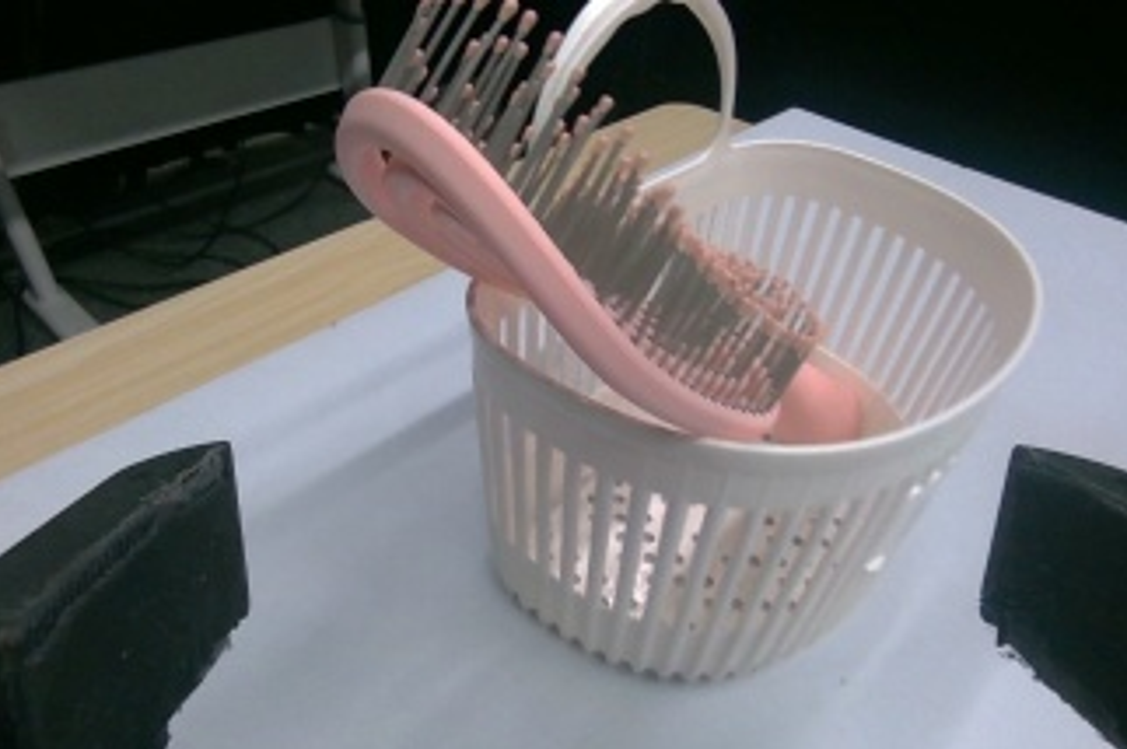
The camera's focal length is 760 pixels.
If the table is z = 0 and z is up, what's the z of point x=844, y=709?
Point x=844, y=709 is 0 mm above the table.

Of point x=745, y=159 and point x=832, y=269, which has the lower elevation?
The one that's lower is point x=832, y=269.

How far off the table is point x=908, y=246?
Point x=908, y=246 is 81 mm above the table.

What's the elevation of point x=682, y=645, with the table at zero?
Point x=682, y=645 is 24 mm above the table.

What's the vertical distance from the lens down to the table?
The camera is 203 mm above the table.

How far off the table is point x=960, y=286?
Point x=960, y=286 is 82 mm above the table.

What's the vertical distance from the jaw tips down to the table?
The fingertips are 120 mm off the table.

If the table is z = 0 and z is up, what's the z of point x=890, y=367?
Point x=890, y=367 is 44 mm above the table.

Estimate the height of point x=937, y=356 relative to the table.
Point x=937, y=356 is 61 mm above the table.

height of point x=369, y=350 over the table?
Relative to the table, the height of point x=369, y=350 is 0 mm.

